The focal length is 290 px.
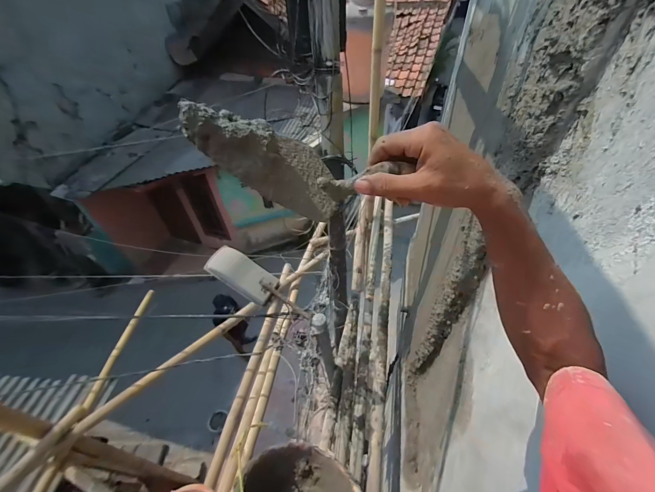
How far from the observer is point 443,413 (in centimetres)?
96.6

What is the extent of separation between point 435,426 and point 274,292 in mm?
787

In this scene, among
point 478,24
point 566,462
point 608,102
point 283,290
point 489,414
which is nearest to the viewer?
point 566,462

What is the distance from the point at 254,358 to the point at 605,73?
1585 millimetres

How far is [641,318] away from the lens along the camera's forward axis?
12.34 inches

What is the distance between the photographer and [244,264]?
123.3 centimetres

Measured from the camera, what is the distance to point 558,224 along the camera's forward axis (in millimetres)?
483

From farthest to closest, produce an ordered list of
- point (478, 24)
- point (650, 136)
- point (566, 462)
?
point (478, 24)
point (650, 136)
point (566, 462)

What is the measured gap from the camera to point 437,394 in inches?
41.15

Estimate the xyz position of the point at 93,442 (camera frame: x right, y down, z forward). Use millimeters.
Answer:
(-1248, 1049, 1537)

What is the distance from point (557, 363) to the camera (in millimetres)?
286

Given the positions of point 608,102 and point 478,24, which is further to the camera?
point 478,24

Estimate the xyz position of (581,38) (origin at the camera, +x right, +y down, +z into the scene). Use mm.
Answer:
(365, -298, 413)

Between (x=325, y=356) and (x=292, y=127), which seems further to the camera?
(x=325, y=356)

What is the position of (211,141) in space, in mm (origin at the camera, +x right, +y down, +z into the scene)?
(-78, -70, 194)

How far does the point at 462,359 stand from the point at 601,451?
0.684 m

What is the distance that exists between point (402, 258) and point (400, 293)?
266 millimetres

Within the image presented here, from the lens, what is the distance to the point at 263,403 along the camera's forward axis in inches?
55.47

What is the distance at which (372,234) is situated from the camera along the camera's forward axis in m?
2.081

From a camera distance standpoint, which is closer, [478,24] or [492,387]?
[492,387]

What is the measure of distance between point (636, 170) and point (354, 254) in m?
1.621

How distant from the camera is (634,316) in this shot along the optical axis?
323 mm

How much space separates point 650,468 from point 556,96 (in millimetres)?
505
